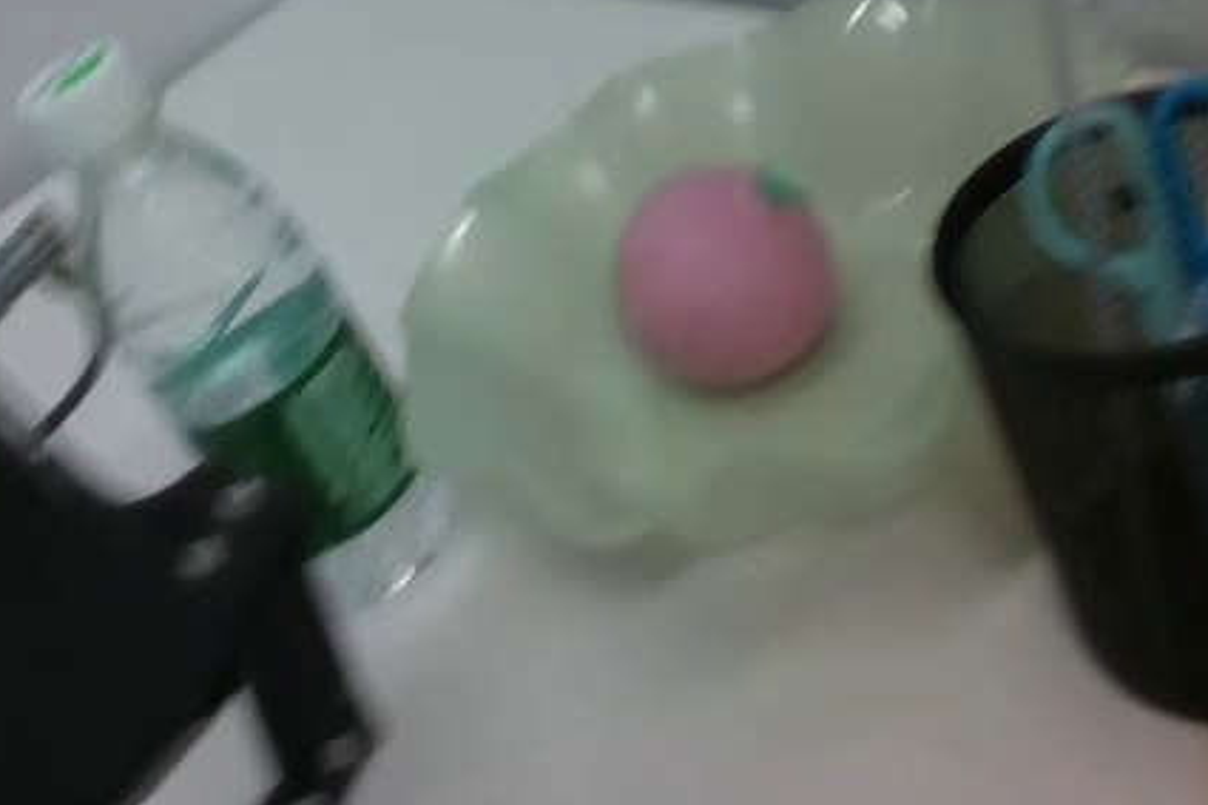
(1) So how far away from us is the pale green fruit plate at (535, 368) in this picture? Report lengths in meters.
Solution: 0.524 m
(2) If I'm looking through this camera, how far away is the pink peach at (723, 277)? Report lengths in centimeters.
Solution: 47.4 cm
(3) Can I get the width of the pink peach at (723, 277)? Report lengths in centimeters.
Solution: 6.2 cm
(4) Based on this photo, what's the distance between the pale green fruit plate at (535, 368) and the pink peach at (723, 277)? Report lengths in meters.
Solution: 0.077 m
